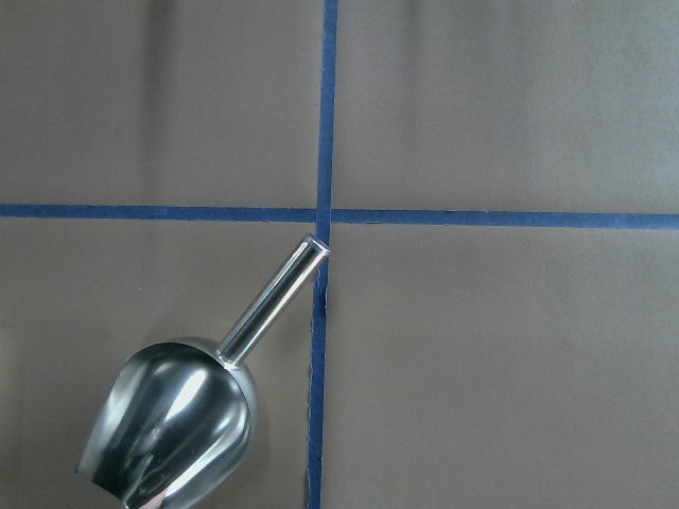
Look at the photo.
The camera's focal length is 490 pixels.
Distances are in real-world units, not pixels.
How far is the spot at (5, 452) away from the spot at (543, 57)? Approximately 486 millimeters
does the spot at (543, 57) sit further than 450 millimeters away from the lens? No
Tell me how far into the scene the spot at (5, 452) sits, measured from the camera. Approximately 364 millimeters
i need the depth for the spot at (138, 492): Approximately 331 millimeters
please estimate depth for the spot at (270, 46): Approximately 361 millimeters
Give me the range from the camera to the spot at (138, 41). Approximately 371 millimeters
